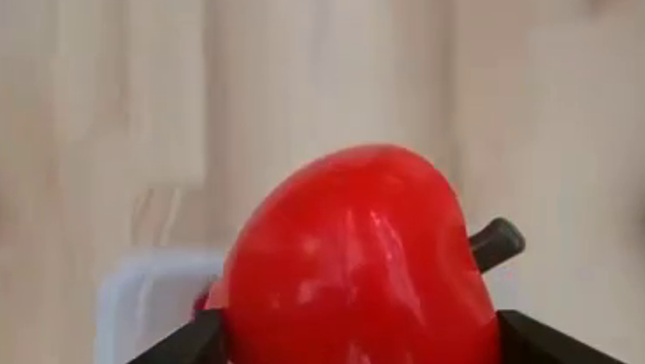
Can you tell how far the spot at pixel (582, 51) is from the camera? 31.0 cm.
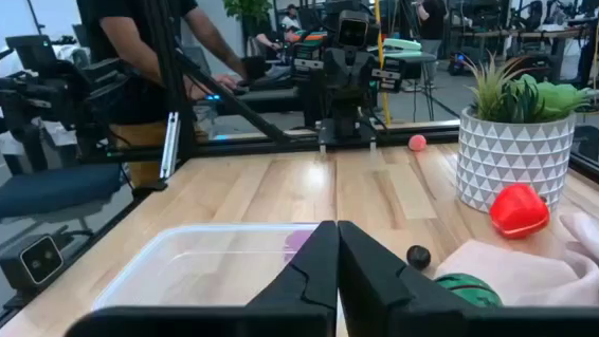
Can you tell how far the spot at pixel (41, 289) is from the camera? 38.7 cm.
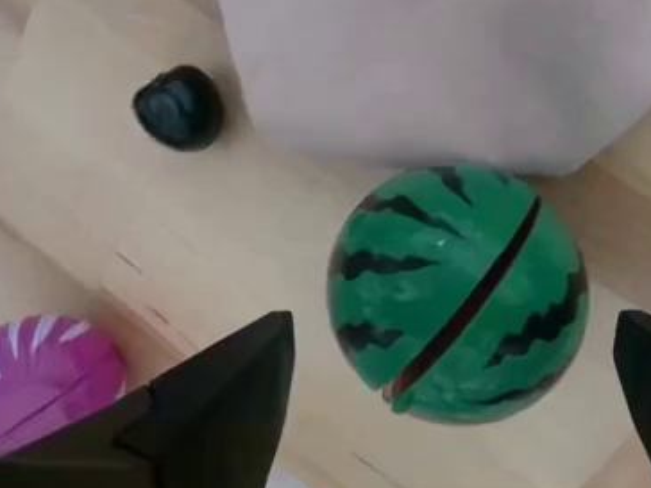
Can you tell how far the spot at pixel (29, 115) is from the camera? 22.9 cm.
